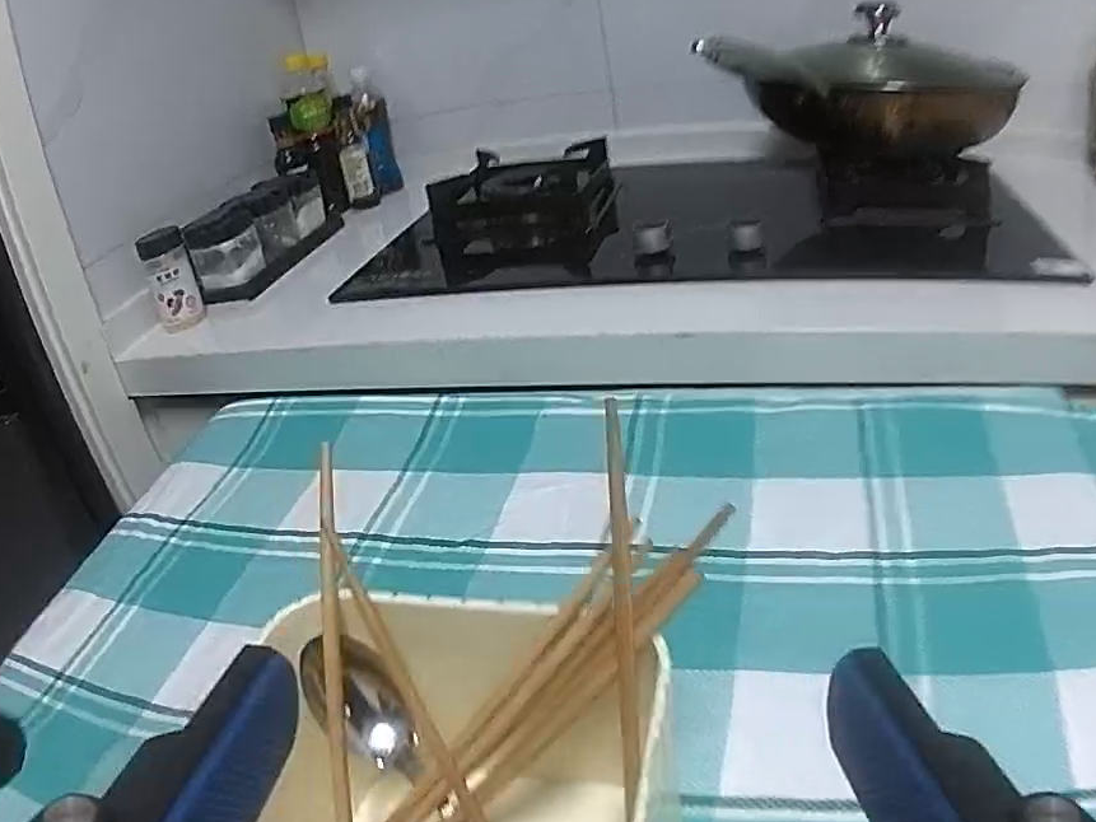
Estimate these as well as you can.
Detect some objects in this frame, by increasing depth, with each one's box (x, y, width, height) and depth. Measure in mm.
metal spoon: [298, 632, 125, 151]; 302 mm
spice jar: [136, 225, 69, 106]; 781 mm
spice jar: [182, 199, 83, 103]; 817 mm
black gas stove: [331, 139, 761, 163]; 829 mm
spice jar: [248, 178, 54, 85]; 892 mm
spice jar: [281, 169, 46, 70]; 960 mm

